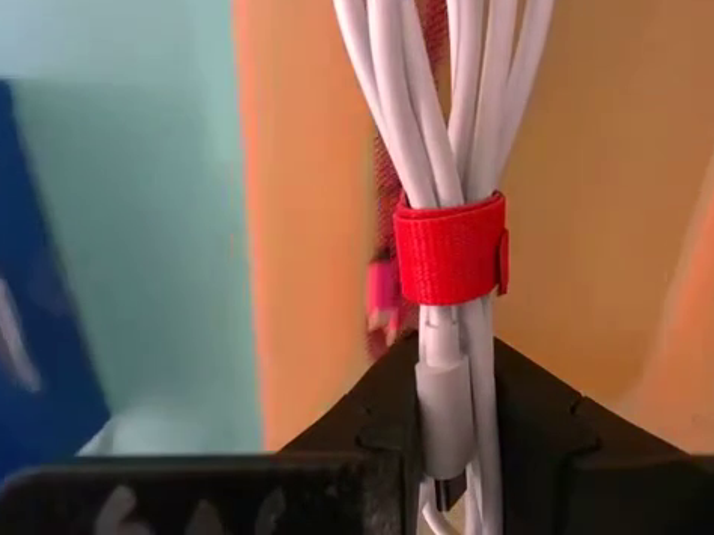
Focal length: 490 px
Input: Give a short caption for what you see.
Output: White cable bundled with a red strap
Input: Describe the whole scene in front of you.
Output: A bundle of white cable, held together by a red strap, hangs upright close to the camera, with its lower part between the dark gripper jaws. Behind it, the background is blurred, with broad areas of orange and pale teal and a dark blue shape at the left. A small bright pink item and a strip of dark red can also be made out behind the cable.
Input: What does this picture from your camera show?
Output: It shows a bundled white cable fastened with a red strap, held up at your black gripper in front of a blurry orange and teal background.
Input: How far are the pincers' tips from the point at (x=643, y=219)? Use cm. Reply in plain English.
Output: From the end effector fingertips to the point at (x=643, y=219) it is 9.7 centimeters.
